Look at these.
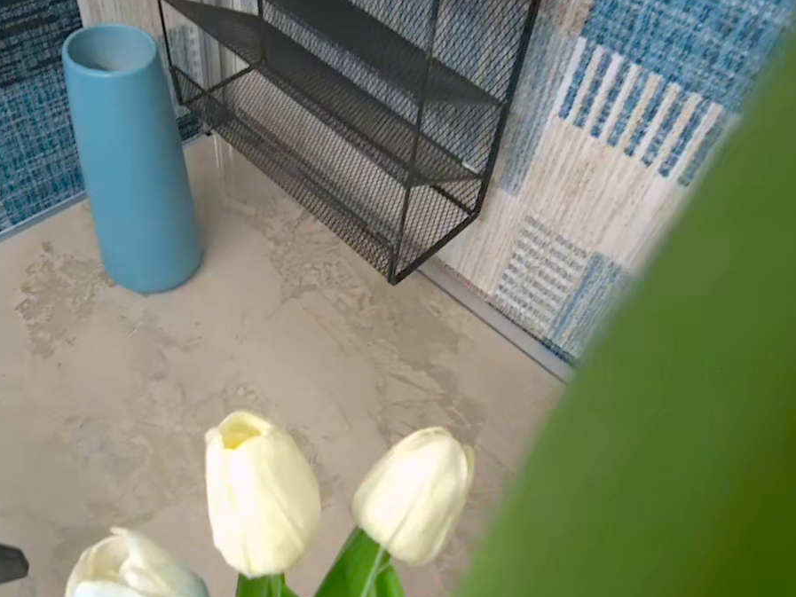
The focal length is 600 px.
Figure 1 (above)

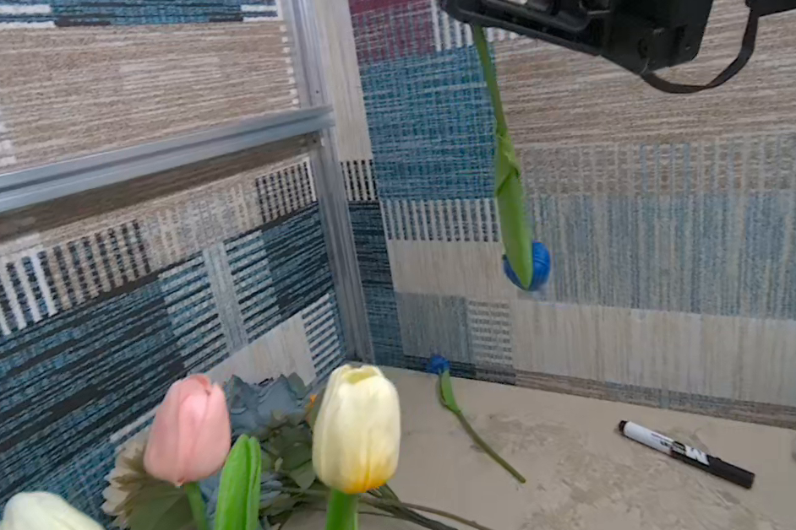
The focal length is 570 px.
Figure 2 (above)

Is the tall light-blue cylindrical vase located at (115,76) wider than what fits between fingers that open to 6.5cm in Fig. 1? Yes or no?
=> yes
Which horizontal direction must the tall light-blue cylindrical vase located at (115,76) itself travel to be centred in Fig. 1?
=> right
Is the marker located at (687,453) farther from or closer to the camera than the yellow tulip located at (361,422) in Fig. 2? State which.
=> farther
